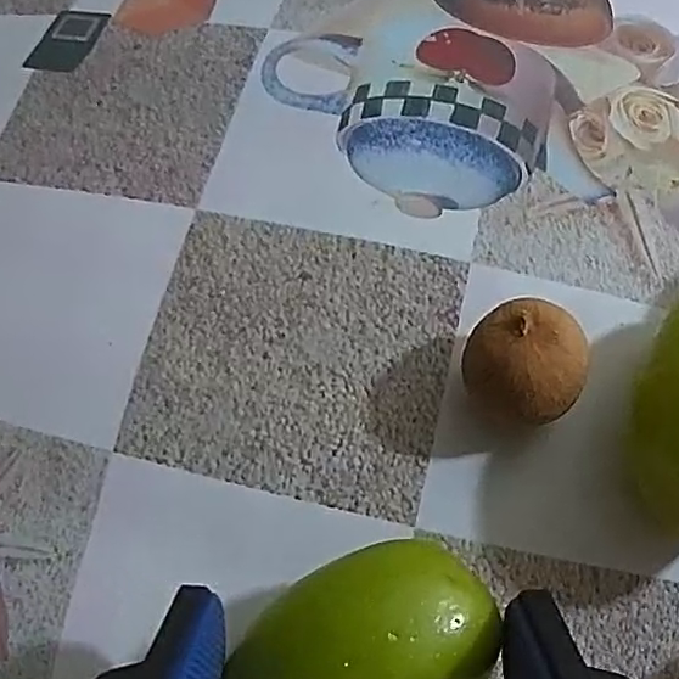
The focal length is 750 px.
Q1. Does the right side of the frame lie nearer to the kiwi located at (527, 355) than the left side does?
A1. Yes.

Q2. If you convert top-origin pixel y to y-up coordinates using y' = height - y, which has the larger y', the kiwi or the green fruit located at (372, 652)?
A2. The kiwi.

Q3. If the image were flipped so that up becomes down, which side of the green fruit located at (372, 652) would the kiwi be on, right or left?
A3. Right.

